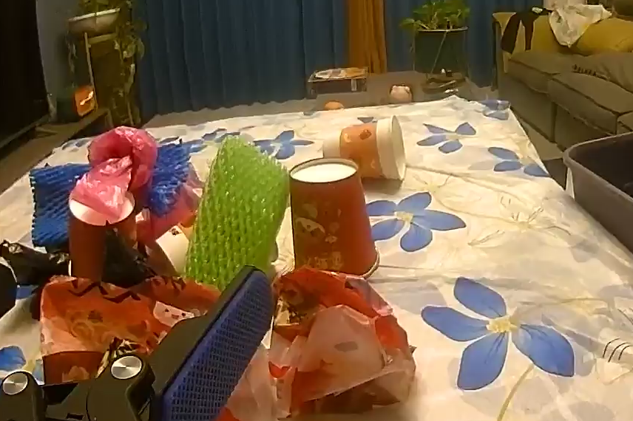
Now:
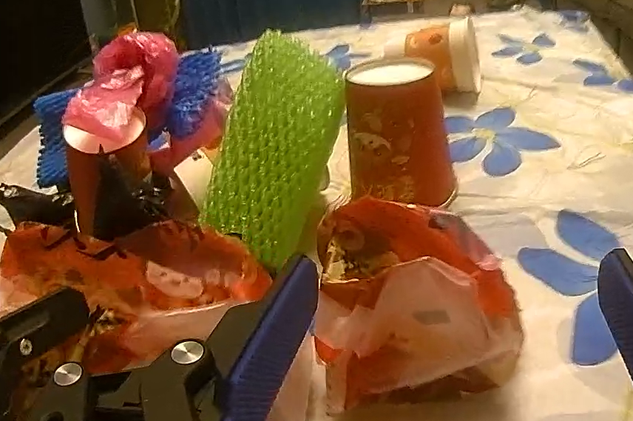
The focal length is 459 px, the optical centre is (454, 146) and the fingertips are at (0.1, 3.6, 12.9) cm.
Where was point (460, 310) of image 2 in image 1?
[365, 342]
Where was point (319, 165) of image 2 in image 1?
[270, 242]
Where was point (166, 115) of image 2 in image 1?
[147, 196]
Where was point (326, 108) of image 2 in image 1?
[274, 197]
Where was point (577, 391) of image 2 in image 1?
[460, 407]
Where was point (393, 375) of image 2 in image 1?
[322, 388]
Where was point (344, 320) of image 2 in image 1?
[288, 348]
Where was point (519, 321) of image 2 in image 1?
[411, 354]
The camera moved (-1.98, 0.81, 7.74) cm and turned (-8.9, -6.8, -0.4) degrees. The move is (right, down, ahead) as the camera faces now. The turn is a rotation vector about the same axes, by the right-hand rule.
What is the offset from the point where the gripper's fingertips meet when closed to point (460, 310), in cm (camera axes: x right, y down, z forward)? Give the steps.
Same point in image 1: (365, 342)
Lens distortion: too large to triangulate
Depth ≈ 13.4 cm
Right of the camera ≈ 0.2 cm
Down from the camera ≈ 5.0 cm
From the fingertips = (right, down, depth) - fingertips = (0.2, 5.0, 13.4) - (0.1, 3.6, 12.9) = (0.1, 1.4, 0.5) cm
If I closed now, would that point be between the fingertips? maybe
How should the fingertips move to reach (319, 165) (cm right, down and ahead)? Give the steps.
Same point in image 1: (270, 242)
Lens distortion: too large to triangulate
Depth ≈ 24.5 cm
Right of the camera ≈ -7.4 cm
Down from the camera ≈ 1.1 cm
From the fingertips = (right, down, depth) - fingertips = (-7.4, 1.1, 24.5) - (0.1, 3.6, 12.9) = (-7.5, -2.5, 11.6) cm
If I closed now, would that point be between the fingertips? no
